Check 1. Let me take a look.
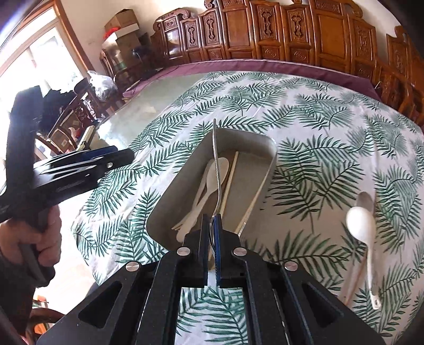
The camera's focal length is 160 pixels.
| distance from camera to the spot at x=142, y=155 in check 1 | 38.1 centimetres |
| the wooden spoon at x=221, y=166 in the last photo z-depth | 28.2 centimetres |
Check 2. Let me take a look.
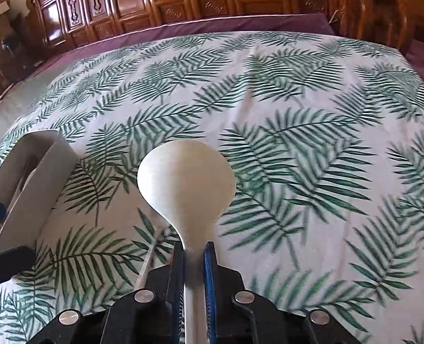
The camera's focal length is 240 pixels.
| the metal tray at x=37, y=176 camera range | 24.0 centimetres |
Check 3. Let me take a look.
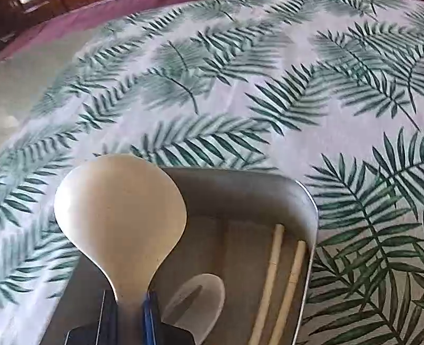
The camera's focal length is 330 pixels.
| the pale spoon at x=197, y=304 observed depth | 16.7 centimetres |
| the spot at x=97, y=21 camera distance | 98.6 centimetres |
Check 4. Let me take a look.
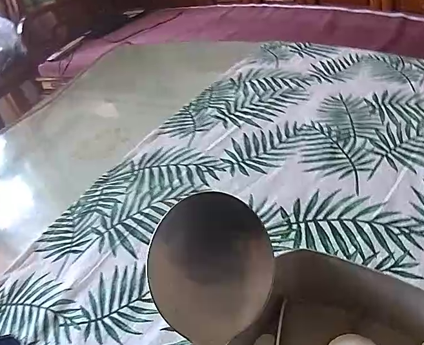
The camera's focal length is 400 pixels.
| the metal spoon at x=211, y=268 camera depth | 12.9 centimetres |
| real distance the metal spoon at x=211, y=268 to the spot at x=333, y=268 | 12.6 centimetres |
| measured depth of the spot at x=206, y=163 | 42.8 centimetres |
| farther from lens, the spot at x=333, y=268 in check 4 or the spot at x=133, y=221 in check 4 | the spot at x=133, y=221 in check 4 |
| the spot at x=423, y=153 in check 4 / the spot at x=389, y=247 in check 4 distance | 13.2 centimetres |
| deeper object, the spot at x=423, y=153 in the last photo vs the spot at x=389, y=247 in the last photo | the spot at x=423, y=153 in the last photo |
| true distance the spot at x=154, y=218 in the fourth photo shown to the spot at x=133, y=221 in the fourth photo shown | 2.3 centimetres |
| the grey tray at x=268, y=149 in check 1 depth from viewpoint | 25.0 centimetres |
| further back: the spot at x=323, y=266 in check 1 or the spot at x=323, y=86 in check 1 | the spot at x=323, y=86 in check 1 |
